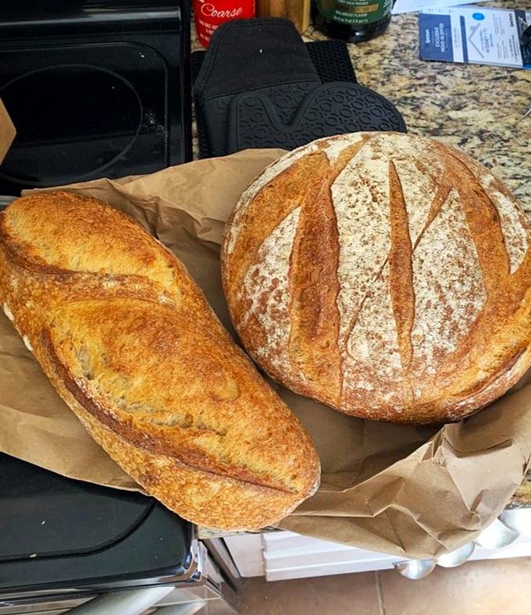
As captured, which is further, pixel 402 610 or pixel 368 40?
pixel 402 610

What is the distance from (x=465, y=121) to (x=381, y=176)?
38cm

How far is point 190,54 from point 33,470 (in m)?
0.74

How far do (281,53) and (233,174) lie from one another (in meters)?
0.28

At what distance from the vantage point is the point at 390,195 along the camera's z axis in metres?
0.68

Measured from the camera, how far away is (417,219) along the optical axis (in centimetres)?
66

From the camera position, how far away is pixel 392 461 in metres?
0.67

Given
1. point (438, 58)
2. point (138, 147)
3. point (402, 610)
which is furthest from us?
point (402, 610)

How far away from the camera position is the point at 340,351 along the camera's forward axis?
0.64 m

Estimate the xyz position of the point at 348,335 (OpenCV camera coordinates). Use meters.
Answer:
(0.09, 0.03, 0.63)

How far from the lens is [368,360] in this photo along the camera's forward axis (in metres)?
0.63

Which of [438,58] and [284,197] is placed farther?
[438,58]

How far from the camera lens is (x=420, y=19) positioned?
1.11 meters

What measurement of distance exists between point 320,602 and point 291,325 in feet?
2.94

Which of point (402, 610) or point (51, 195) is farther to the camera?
point (402, 610)

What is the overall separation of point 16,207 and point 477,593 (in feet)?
3.90

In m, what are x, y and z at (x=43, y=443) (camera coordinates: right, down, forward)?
(-0.24, 0.15, 0.66)

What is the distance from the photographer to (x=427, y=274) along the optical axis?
637 millimetres

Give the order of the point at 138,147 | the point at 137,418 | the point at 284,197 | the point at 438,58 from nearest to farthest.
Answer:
1. the point at 137,418
2. the point at 284,197
3. the point at 138,147
4. the point at 438,58

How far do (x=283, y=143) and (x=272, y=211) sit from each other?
212mm

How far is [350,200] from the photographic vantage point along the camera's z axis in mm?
679

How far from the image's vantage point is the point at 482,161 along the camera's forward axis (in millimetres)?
932

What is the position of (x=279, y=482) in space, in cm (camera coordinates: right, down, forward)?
(1, 18, 60)
